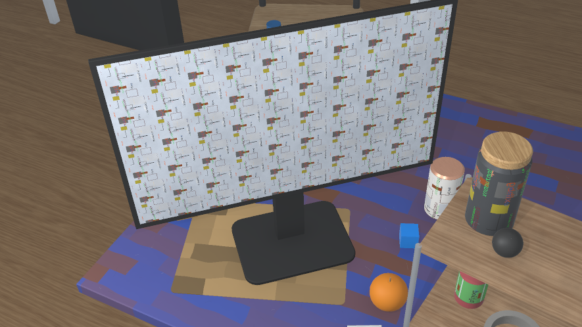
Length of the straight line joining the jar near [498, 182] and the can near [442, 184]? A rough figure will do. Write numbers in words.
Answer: thirty-five centimetres
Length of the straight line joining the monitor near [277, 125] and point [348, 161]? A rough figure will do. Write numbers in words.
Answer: seventeen centimetres
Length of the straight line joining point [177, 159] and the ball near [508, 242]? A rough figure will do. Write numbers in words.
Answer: fifty-three centimetres
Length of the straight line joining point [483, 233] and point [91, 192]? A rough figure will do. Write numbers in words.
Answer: one hundred eighty-eight centimetres
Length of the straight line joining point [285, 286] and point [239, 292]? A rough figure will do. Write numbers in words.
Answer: nine centimetres
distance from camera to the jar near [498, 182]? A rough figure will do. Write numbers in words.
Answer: ninety centimetres
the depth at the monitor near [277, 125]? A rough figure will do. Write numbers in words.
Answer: one hundred eight centimetres
